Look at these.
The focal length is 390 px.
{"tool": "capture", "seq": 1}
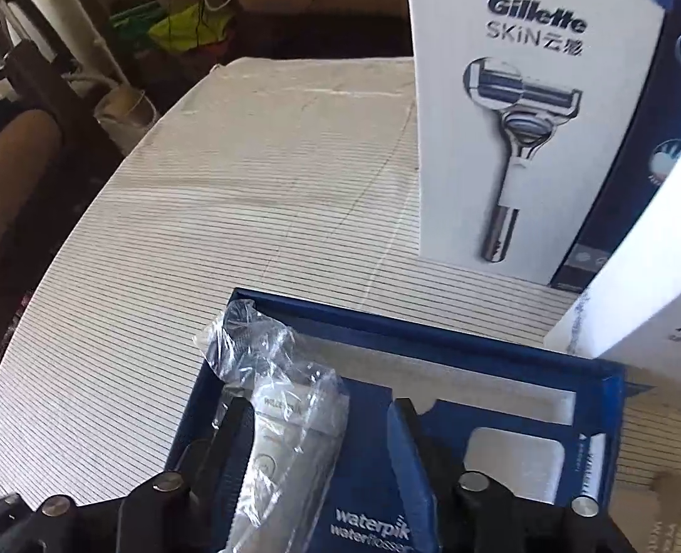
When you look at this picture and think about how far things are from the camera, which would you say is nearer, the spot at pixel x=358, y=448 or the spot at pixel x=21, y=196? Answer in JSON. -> {"estimate": "spot at pixel x=358, y=448"}
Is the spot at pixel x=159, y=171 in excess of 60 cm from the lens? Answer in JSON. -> {"estimate": false}
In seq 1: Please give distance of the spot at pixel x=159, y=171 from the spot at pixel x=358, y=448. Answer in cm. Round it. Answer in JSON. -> {"estimate_cm": 37}
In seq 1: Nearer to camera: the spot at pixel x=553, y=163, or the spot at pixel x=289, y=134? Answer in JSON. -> {"estimate": "spot at pixel x=553, y=163"}
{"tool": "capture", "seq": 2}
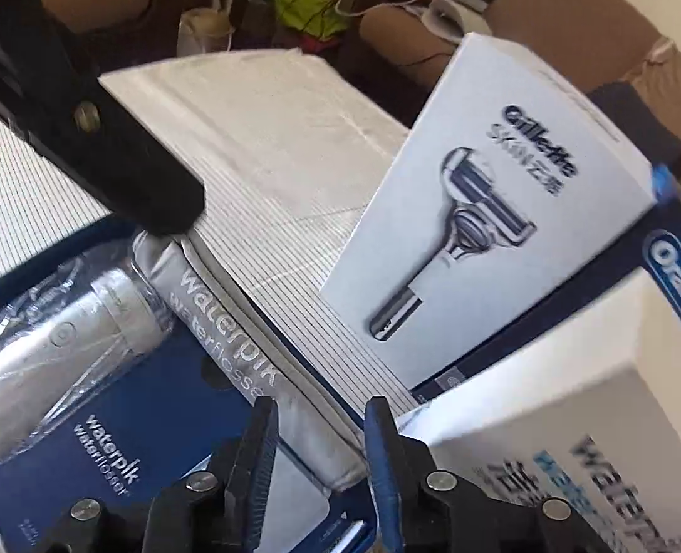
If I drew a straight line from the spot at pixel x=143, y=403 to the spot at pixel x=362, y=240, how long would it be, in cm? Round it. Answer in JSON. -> {"estimate_cm": 15}
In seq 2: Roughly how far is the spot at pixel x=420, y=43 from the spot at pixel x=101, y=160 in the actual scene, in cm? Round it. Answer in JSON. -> {"estimate_cm": 104}
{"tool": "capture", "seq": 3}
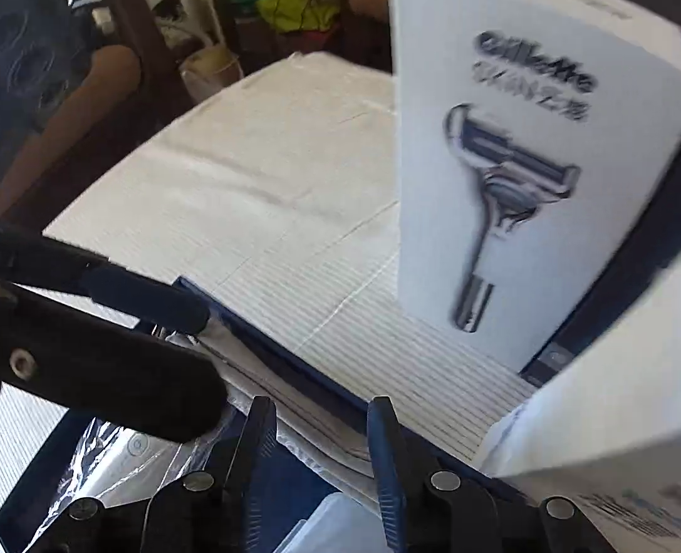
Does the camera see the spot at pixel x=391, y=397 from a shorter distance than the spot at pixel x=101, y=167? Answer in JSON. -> {"estimate": true}
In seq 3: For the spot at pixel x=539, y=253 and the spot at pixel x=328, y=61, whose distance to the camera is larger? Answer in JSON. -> {"estimate": "spot at pixel x=328, y=61"}
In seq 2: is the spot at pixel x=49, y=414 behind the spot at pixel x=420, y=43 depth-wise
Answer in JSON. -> {"estimate": false}
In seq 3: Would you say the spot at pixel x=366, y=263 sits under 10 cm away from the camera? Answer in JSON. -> {"estimate": false}
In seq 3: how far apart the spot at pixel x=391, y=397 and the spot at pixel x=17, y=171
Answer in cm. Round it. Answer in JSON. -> {"estimate_cm": 90}
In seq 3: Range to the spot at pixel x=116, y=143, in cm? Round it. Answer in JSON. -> {"estimate_cm": 87}
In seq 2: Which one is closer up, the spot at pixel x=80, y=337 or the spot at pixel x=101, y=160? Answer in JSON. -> {"estimate": "spot at pixel x=101, y=160"}
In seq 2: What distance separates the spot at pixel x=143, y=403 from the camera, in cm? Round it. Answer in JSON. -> {"estimate_cm": 15}
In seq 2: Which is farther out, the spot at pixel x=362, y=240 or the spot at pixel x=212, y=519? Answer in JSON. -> {"estimate": "spot at pixel x=362, y=240"}
